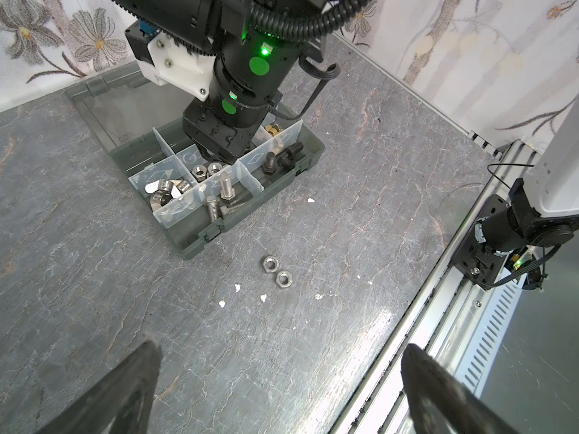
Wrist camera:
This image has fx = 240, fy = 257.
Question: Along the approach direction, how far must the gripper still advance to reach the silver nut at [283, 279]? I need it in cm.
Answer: 23.2

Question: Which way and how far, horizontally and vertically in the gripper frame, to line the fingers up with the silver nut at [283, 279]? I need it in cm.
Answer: right 0.8; down 16.6

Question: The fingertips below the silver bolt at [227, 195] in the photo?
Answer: yes

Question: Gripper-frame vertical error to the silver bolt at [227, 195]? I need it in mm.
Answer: down 64

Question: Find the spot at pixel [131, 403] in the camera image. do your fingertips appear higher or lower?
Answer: higher

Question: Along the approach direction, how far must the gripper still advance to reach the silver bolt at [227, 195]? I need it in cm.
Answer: 30.8

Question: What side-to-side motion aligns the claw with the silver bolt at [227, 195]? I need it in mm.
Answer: left 82

